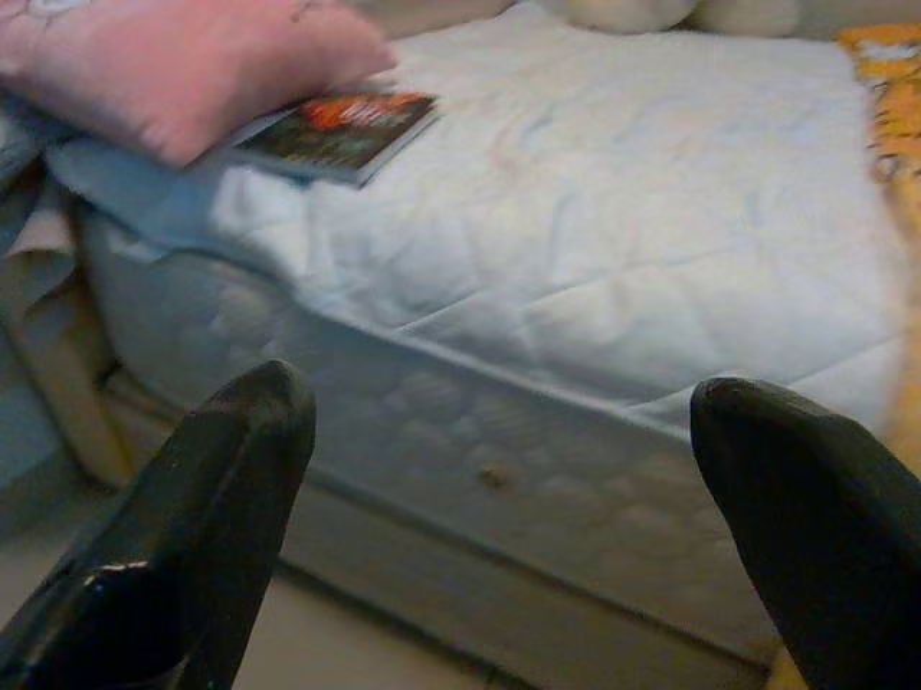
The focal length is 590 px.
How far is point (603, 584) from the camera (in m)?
0.513
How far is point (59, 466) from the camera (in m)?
0.905
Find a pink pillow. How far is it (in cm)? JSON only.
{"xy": [159, 75], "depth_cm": 50.8}
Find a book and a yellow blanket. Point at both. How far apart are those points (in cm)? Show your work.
Book: pixel (340, 137), depth ≈ 58.5 cm
Yellow blanket: pixel (884, 51), depth ≈ 103.5 cm
Offset in the image plane ≈ 92.7 cm
Depth offset = 103.5 - 58.5 = 45.0 cm
Total distance = √(offset in the image plane² + depth offset²) = √(92.7² + 45.0²) = 103.0 cm
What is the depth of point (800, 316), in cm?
39.6
